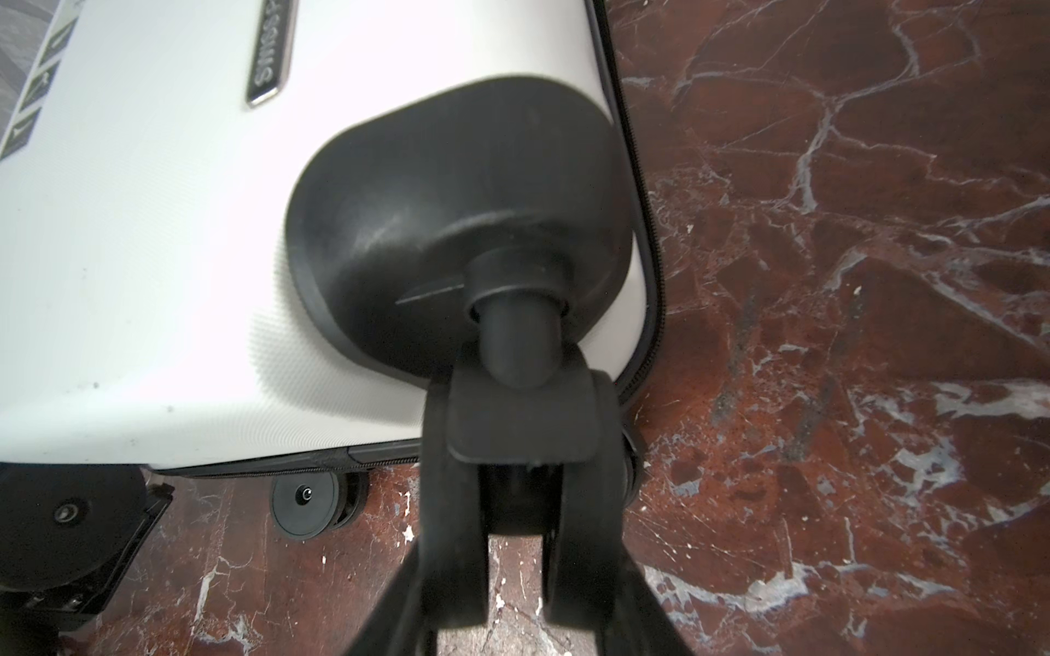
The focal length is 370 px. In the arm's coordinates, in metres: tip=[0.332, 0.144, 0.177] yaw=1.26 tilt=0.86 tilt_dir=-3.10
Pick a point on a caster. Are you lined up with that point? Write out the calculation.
Caster: pixel (315, 499)
Spot straight below the gripper: (507, 542)
Gap right in the image ≈ -0.206 m
Gap up in the image ≈ -0.005 m (measured in the arm's xy plane; from this camera angle, the point appears above the landing spot)
Image right, in the arm's axes = (cos(yaw), sin(yaw)) = (cos(1.26), sin(1.26)) = (0.306, 0.952)
Image up, in the arm's axes = (-sin(yaw), cos(yaw)) = (-0.952, 0.306)
Move = gap right × image right + gap up × image up = -0.206 × (0.306, 0.952) + (-0.005) × (-0.952, 0.306) = (-0.058, -0.198) m
Goal = tip + move = (0.332, 0.144) + (-0.058, -0.198) = (0.274, -0.054) m
Distance to move = √((-0.058)² + (-0.198)²) = 0.206 m
Lined up (within 0.02 m)? 0.206 ≥ 0.02, so no
